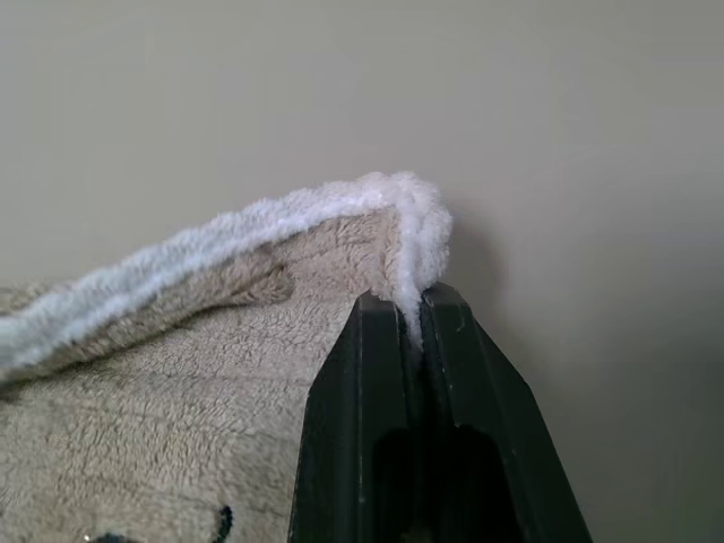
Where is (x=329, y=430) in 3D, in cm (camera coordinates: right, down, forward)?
(-0.4, 2.2, 6.1)

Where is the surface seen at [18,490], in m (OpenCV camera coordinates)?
(-0.066, 0.042, 0.085)

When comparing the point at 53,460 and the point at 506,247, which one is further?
the point at 506,247

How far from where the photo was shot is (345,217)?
96 mm

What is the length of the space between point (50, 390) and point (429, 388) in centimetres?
7.8

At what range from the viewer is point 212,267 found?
0.095m

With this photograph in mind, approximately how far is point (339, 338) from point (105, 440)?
2.04 inches

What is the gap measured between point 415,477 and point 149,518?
1.97 inches

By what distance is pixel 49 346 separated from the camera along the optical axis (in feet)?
0.288

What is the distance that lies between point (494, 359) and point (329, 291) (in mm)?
41

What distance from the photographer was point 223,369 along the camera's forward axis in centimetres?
9.1

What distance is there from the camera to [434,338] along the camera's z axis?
7.1 cm

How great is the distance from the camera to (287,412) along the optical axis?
87 millimetres

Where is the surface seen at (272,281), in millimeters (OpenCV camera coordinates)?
(-19, 2, 98)

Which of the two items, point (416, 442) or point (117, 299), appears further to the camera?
point (117, 299)

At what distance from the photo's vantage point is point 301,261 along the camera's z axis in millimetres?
98

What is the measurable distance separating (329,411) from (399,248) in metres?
0.035

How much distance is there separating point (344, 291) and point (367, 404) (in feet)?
0.131

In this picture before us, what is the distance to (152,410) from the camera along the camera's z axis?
0.087 m

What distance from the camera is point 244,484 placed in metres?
0.079
